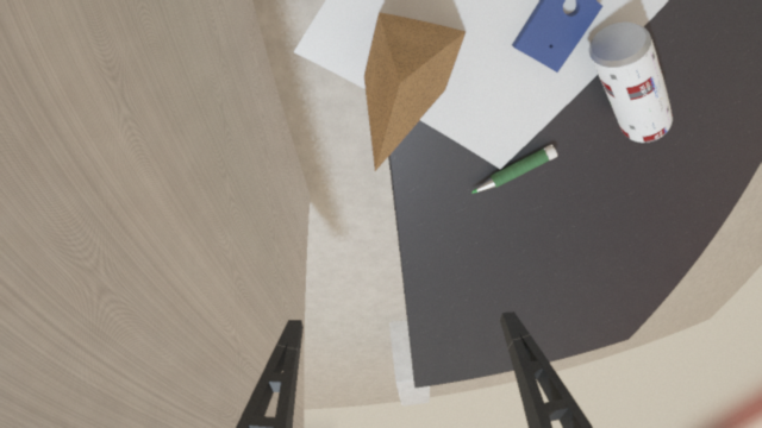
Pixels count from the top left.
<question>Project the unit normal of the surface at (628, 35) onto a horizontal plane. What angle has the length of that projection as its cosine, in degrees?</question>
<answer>0 deg.</answer>
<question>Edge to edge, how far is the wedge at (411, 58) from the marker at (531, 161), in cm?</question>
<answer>13.1 cm.</answer>
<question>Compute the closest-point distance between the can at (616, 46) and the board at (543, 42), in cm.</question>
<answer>1.0 cm.</answer>
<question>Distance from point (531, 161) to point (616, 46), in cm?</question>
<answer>16.9 cm.</answer>
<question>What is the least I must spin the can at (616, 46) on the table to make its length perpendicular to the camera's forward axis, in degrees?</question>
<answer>48 deg.</answer>
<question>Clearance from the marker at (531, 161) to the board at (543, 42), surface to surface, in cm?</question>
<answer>9.7 cm.</answer>
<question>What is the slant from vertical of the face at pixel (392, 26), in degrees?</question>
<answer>0 deg.</answer>
